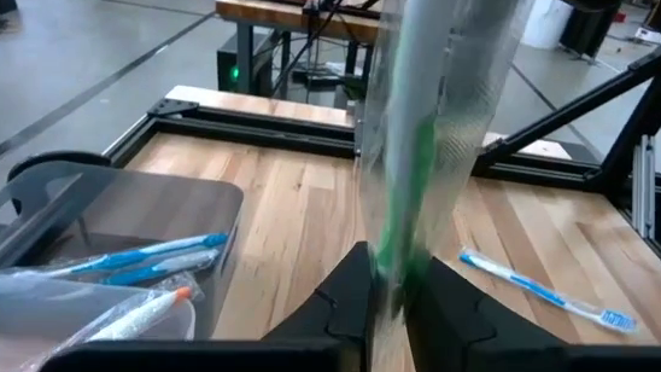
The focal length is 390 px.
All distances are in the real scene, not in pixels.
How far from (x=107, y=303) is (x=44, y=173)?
18.3cm

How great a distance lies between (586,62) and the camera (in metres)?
4.342

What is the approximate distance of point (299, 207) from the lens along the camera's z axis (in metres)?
0.498

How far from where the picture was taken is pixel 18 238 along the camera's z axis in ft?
1.178

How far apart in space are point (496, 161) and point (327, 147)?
0.880 ft

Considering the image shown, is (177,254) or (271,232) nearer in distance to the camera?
(177,254)

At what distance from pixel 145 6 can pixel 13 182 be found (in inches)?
192.27

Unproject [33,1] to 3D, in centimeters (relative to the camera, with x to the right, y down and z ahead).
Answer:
(-298.7, -184.9, 416.4)

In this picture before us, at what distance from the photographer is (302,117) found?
699 mm

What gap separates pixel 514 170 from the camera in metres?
0.610

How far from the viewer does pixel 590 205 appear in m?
0.582

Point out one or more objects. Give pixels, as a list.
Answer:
- wrapped green toothbrush [417, 138]

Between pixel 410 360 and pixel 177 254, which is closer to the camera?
pixel 410 360

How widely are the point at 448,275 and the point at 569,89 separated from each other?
412.3cm

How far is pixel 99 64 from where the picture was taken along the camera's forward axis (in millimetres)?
3056

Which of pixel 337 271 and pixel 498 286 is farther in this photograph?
pixel 498 286

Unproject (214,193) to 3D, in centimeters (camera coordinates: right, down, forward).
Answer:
(-11.3, 0.8, 38.9)

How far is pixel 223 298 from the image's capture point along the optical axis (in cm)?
36.4
